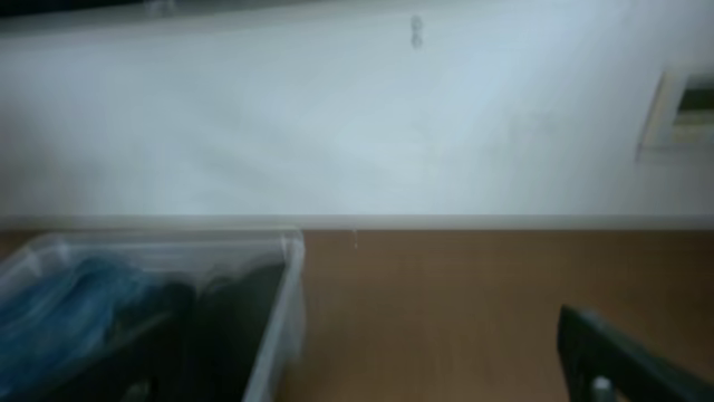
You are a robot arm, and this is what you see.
[INFO] the surface at (121, 70) z distance from camera: 0.611 meters
[INFO] the surface at (640, 273) depth estimate: 0.526 meters
[INFO] closer to viewer the surface at (586, 64) vs the surface at (144, 218): the surface at (586, 64)
[INFO] the surface at (461, 332) compared to the surface at (39, 61), nearer: the surface at (461, 332)
[INFO] the surface at (700, 189) distance from viewpoint: 0.579 meters
